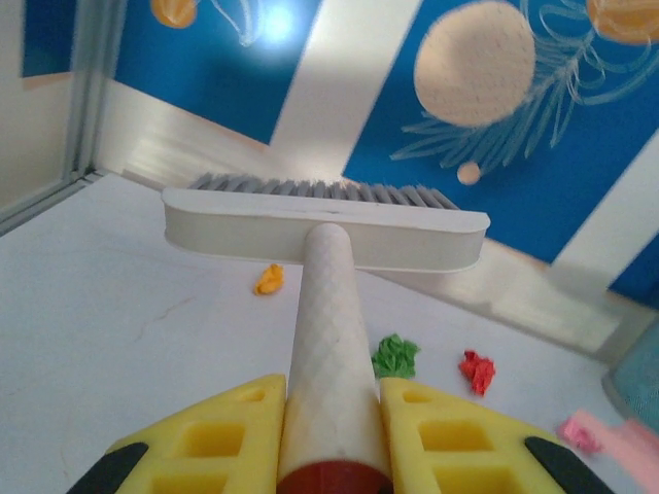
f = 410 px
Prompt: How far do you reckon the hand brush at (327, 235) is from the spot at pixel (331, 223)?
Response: About 12 millimetres.

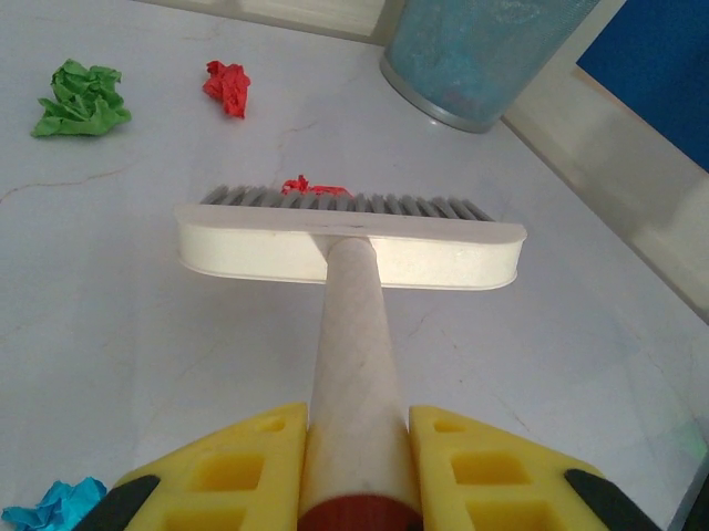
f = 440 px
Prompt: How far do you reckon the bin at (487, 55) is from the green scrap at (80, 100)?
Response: About 471 millimetres.

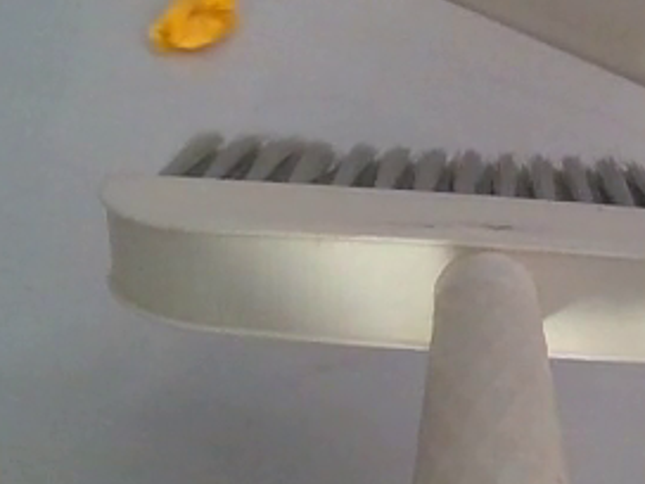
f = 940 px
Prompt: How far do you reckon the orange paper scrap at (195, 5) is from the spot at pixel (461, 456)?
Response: About 379 millimetres.

